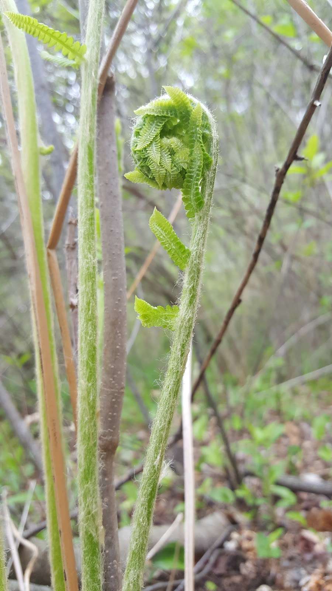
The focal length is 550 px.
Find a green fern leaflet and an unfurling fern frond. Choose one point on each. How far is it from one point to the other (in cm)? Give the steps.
Green fern leaflet: pixel (49, 36), depth ≈ 18.9 cm
Unfurling fern frond: pixel (172, 146), depth ≈ 19.0 cm
Difference in the image plane ≈ 5.7 cm
Depth difference = 19.0 − 18.9 = 0.1 cm
Distance = √(difference in the image plane² + depth difference²) = √(5.7² + 0.1²) = 5.7 cm
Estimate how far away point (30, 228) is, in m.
0.20
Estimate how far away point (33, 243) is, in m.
0.20
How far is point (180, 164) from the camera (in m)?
0.19
